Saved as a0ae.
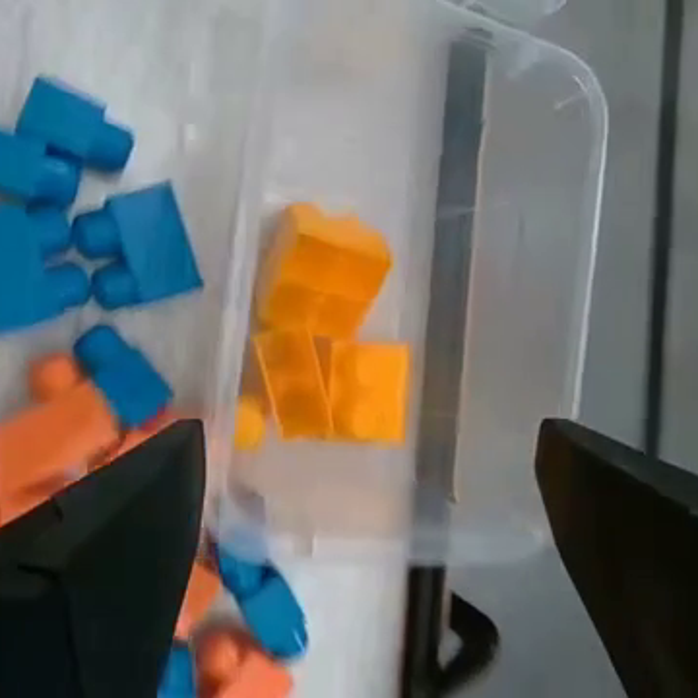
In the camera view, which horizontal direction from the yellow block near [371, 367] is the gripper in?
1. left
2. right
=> 1. left
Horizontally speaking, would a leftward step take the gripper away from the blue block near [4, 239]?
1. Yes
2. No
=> 2. No
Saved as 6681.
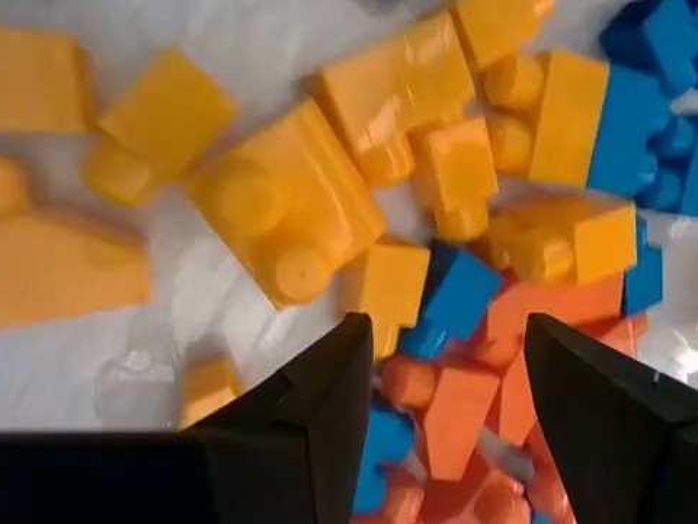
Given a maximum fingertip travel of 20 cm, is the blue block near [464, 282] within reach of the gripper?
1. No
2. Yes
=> 2. Yes
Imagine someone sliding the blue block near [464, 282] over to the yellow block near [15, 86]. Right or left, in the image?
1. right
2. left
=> 2. left
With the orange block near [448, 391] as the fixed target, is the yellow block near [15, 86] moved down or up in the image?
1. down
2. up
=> 1. down
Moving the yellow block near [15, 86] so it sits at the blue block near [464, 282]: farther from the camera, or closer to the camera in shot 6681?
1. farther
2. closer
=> 1. farther
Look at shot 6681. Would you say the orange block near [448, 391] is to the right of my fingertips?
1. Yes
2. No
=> 1. Yes
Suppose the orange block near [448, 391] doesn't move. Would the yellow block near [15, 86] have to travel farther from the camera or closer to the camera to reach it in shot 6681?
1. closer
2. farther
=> 2. farther
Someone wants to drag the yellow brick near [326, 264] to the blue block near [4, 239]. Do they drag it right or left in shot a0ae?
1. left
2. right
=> 1. left
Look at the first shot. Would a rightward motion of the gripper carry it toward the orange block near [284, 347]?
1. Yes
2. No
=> 2. No
